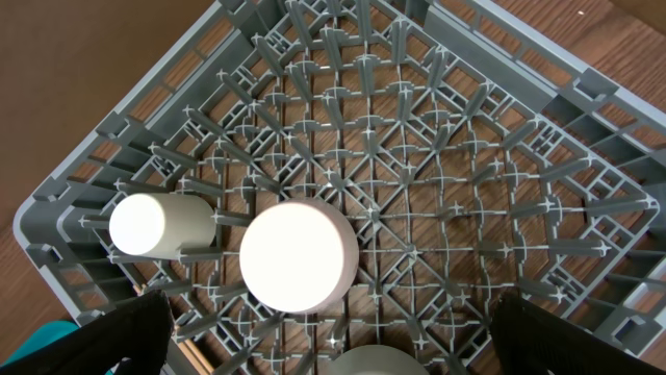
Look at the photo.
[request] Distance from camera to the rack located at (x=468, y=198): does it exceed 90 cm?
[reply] no
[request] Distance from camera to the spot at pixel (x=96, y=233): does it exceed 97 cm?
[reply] no
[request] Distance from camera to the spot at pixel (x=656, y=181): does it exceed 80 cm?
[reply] no
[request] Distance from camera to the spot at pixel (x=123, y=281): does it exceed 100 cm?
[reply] no
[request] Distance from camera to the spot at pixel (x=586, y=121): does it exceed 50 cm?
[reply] no
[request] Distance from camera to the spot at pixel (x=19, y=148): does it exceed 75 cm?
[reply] no
